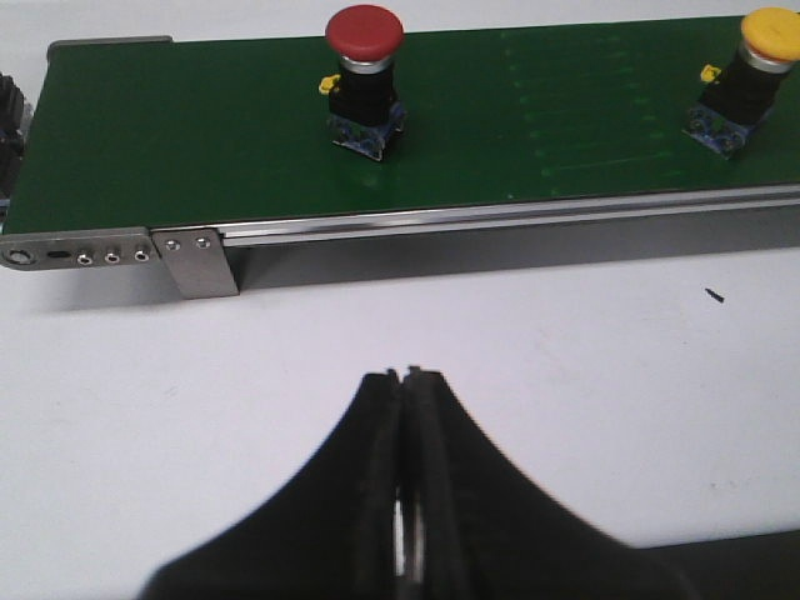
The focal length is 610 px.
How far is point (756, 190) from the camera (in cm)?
35.1
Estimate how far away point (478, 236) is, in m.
0.413
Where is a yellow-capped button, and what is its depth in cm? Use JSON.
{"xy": [770, 30], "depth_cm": 30.9}
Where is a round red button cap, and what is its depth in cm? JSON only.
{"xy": [365, 31], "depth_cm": 30.2}
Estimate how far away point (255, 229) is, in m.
0.329
